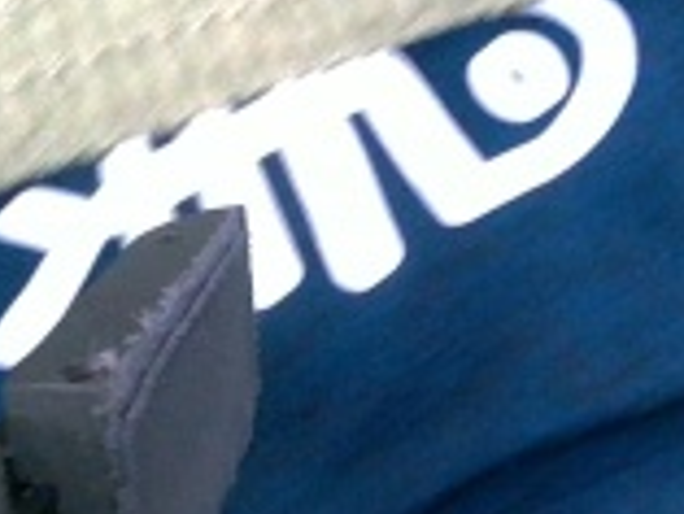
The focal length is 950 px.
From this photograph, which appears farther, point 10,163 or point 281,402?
point 10,163

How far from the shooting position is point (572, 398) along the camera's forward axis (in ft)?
0.79

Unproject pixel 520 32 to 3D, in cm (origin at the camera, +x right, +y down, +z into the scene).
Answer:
(5.4, -6.7, 27.6)

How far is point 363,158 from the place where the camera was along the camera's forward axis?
26.6 centimetres

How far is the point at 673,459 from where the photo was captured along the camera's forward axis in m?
0.23

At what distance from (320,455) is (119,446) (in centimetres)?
17.4

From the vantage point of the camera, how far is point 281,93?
0.894 feet

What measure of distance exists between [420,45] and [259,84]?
4.8 cm

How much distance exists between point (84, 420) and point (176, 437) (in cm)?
1.3

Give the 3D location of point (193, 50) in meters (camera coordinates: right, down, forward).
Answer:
(-0.041, -0.060, 0.277)

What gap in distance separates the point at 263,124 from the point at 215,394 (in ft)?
0.61

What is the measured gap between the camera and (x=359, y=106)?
271 millimetres

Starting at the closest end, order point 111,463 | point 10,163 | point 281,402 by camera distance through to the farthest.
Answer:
point 111,463, point 281,402, point 10,163

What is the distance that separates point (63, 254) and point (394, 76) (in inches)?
4.03

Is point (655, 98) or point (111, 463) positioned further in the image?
point (655, 98)

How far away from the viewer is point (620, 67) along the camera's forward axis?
0.27 meters

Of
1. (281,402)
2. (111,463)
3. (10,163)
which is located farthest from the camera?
(10,163)

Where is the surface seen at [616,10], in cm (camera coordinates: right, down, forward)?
(8.4, -7.5, 27.7)

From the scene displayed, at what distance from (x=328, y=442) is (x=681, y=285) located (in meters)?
0.10

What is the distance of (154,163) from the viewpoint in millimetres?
266

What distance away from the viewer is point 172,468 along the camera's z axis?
81 millimetres

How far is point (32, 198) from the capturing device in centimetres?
26.4
